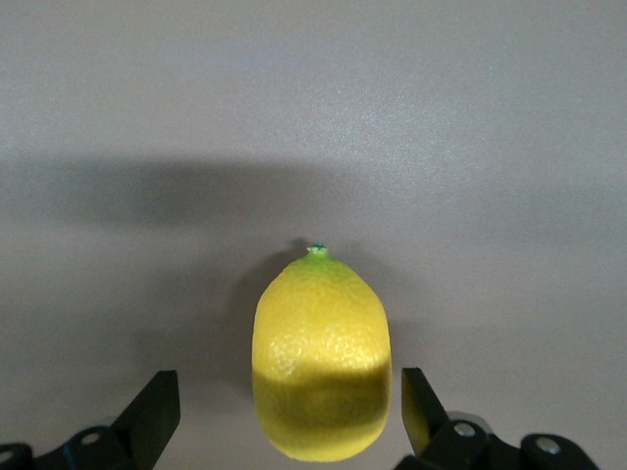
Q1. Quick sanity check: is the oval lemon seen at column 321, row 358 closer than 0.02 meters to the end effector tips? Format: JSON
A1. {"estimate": false}

